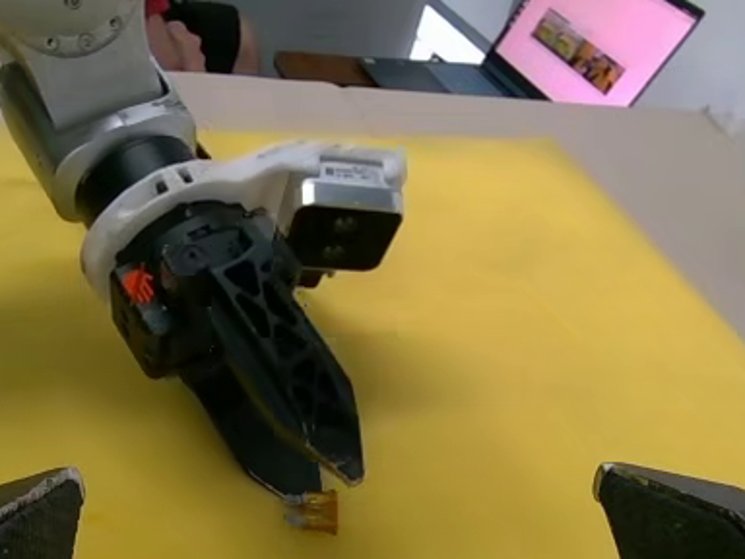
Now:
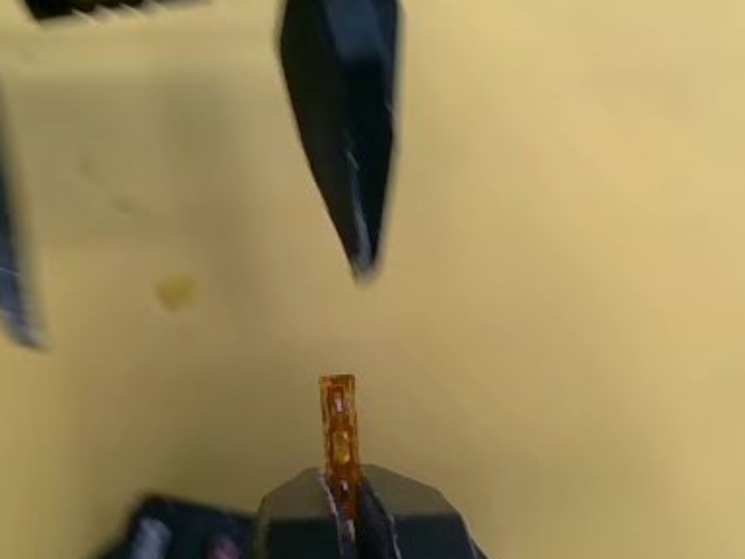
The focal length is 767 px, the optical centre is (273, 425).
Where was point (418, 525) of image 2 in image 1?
on the gripper
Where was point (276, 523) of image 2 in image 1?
on the gripper
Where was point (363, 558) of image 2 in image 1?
on the gripper
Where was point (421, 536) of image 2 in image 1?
on the gripper
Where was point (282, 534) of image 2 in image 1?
on the gripper
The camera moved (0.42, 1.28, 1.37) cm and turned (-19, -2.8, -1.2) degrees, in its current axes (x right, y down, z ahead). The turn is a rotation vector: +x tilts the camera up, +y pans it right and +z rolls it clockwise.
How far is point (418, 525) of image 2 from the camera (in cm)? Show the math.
Same point in image 1: it moves with the camera, so can't triangulate
Depth ≈ 7.6 cm
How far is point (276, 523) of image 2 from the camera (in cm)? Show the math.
Same point in image 1: it moves with the camera, so can't triangulate
Depth ≈ 7.6 cm
